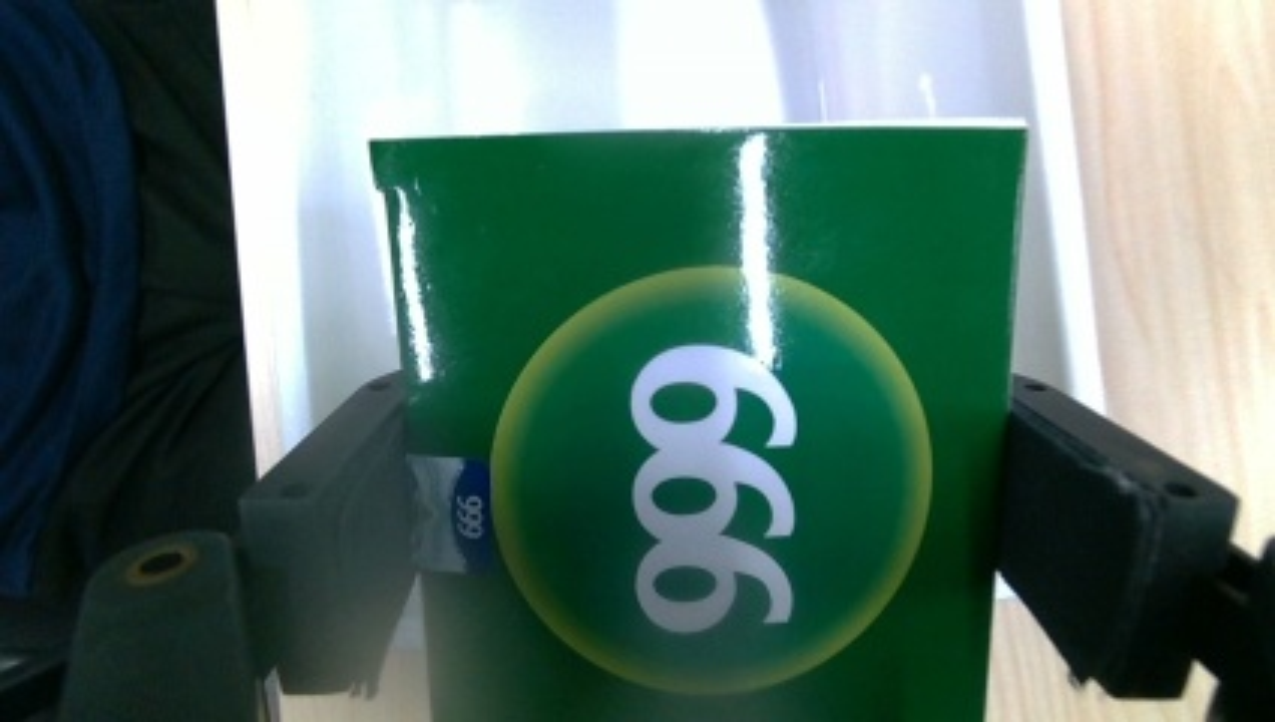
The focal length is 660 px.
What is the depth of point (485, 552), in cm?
8.2
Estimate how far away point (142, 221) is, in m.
0.343
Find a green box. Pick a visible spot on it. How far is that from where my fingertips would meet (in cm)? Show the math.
Where the fingertips would meet: at (688, 398), depth ≈ 11.2 cm
Green box: at (705, 305), depth ≈ 7.5 cm
Forward = object depth - fingertip depth = 7.5 - 11.2 = -3.7 cm
Right of the fingertips ≈ -0.1 cm
Down from the fingertips ≈ -1.3 cm
Straight-line distance = √(forward² + right² + down²) = √((-3.7)² + (-0.1)² + (-1.3)²) = 3.9 cm
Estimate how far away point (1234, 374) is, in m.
0.263
